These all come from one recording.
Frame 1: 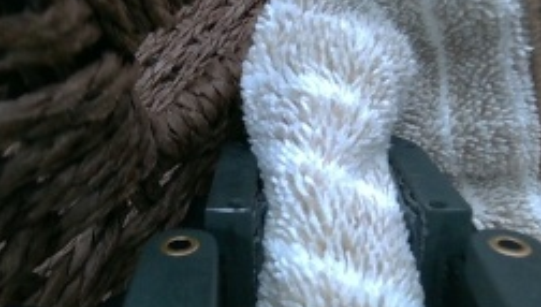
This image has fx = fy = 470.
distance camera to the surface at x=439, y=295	7.9 centimeters
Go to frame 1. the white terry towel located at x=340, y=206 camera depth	8.2 centimeters
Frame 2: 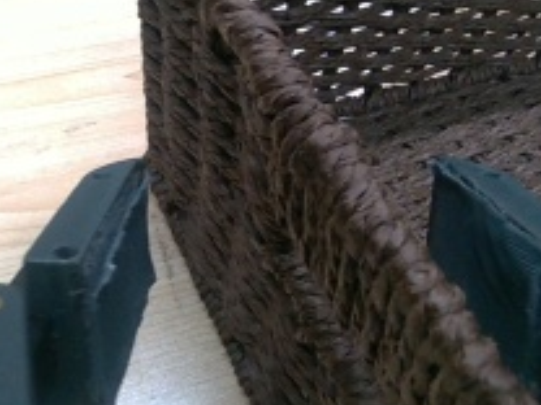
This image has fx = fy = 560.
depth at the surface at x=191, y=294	19.9 centimeters
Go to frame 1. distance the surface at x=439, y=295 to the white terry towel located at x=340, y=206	2.2 centimeters
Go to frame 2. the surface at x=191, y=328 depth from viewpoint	19.2 centimeters
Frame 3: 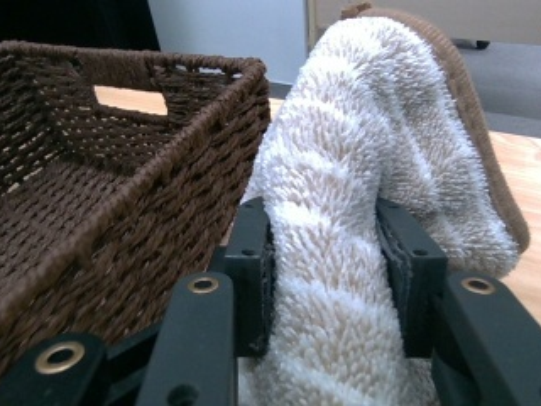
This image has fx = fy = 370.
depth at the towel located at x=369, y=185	9.0 centimeters
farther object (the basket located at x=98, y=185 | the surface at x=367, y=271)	the basket located at x=98, y=185
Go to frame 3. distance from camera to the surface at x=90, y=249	14.5 centimeters
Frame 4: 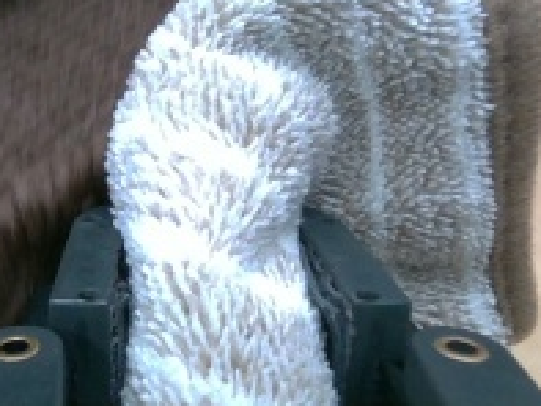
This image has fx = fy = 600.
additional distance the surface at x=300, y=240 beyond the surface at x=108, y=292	2.4 centimeters
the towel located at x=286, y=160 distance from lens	9.5 centimeters
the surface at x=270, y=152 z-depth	9.4 centimeters
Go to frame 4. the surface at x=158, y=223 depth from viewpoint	8.7 centimeters
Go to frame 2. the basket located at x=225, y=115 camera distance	11.3 centimeters
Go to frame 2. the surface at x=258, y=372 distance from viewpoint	16.2 centimeters
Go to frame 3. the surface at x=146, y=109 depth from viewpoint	47.1 centimeters
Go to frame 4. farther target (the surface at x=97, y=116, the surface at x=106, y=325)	the surface at x=97, y=116
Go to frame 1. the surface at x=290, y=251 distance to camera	8.0 centimeters
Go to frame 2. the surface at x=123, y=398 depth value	17.6 centimeters
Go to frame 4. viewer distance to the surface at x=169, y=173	8.9 centimeters
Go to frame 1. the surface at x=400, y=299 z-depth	7.6 centimeters
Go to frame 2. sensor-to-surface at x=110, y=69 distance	26.2 centimeters
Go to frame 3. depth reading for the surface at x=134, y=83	29.1 centimeters
